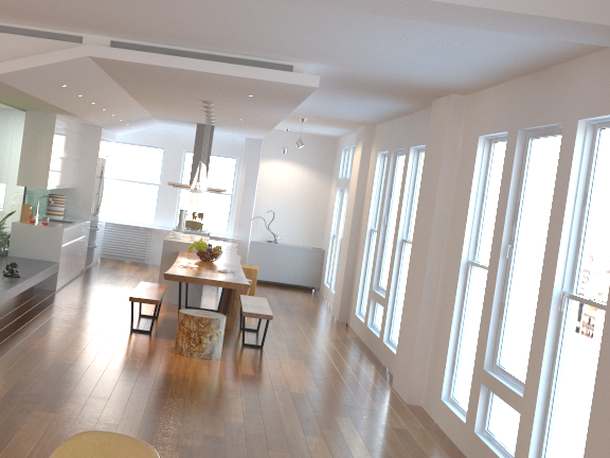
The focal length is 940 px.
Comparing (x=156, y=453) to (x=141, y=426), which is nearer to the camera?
(x=156, y=453)

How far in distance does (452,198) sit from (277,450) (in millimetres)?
2951

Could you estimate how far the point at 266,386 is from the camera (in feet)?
26.7

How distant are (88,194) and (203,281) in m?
5.59

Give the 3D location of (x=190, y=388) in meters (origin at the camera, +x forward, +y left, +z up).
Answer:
(7.61, 0.94, -1.30)

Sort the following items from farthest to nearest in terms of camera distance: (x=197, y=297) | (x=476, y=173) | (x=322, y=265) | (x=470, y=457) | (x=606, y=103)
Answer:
(x=322, y=265) → (x=197, y=297) → (x=476, y=173) → (x=470, y=457) → (x=606, y=103)

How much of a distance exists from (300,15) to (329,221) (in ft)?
36.2

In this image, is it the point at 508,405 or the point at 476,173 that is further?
the point at 476,173

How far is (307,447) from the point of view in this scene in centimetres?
639

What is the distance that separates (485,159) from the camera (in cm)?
759

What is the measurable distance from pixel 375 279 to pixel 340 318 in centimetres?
176

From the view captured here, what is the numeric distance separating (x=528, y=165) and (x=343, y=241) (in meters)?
7.00

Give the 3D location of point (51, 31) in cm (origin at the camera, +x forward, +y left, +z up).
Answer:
(722, 199, 155)

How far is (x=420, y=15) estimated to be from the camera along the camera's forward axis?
4.55 meters

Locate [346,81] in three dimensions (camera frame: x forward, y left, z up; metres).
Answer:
(8.18, -0.36, 1.28)

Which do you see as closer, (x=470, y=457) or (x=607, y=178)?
(x=607, y=178)

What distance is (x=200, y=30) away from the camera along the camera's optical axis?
6350mm

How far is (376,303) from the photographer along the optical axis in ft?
37.2

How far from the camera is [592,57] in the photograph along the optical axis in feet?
17.9

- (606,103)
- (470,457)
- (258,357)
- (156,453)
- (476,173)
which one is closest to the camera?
(156,453)

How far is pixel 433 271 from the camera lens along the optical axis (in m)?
8.24

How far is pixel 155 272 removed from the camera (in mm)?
15725

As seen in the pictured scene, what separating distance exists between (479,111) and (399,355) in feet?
8.05
